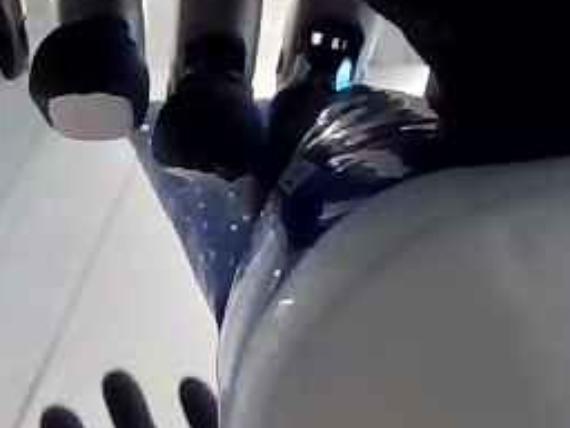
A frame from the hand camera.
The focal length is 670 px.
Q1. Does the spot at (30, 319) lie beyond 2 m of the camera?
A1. no

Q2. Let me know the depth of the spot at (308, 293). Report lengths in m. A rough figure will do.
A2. Relative to the camera, the spot at (308, 293) sits at a depth of 0.06 m.

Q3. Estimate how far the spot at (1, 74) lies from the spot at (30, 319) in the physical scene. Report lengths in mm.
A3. Measured in 3D, the distance from the spot at (30, 319) to the spot at (1, 74) is 928 mm.

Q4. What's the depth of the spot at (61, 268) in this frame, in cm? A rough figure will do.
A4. Relative to the camera, the spot at (61, 268) sits at a depth of 101 cm.

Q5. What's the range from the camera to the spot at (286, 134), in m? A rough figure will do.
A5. The camera sees the spot at (286, 134) at a depth of 0.12 m.

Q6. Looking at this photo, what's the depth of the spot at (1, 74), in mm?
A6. The camera sees the spot at (1, 74) at a depth of 98 mm.

